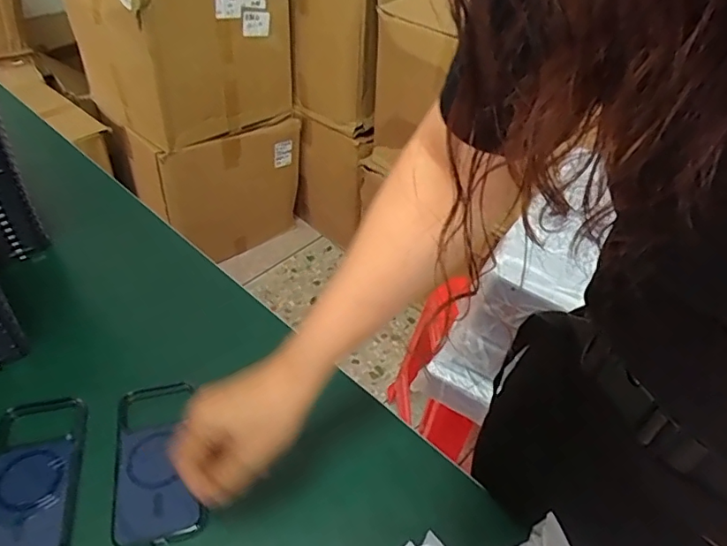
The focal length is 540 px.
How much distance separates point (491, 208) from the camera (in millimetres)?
406

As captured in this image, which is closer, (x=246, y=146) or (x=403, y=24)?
(x=403, y=24)

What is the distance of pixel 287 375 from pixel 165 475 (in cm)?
17.2

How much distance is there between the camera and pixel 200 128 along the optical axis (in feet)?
4.990

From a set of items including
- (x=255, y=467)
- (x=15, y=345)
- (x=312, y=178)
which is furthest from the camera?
(x=312, y=178)

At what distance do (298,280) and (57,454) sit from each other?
50.22 inches

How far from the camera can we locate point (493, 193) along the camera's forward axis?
402mm

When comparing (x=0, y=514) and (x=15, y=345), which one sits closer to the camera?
(x=0, y=514)

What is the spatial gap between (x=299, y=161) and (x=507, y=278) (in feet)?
3.848

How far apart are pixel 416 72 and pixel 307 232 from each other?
785mm

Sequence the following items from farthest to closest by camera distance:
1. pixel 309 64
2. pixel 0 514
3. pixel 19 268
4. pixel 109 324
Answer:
1. pixel 309 64
2. pixel 109 324
3. pixel 19 268
4. pixel 0 514

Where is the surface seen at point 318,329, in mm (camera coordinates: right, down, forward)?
(-34, 42, 403)

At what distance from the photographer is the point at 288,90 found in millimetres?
1667

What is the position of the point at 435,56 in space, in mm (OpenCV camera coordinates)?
(169, -505, 1260)

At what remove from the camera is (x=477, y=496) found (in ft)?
1.613

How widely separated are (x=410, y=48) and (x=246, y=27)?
49.8cm

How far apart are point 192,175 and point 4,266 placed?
91.3 centimetres

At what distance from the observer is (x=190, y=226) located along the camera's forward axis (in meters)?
1.638

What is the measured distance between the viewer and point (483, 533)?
1.565ft

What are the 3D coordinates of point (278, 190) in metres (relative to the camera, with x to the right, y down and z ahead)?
(-0.279, -0.273, 1.782)

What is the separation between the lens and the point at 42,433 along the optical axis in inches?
19.91

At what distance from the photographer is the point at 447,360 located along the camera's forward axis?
0.867m

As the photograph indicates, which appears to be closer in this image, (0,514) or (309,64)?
(0,514)
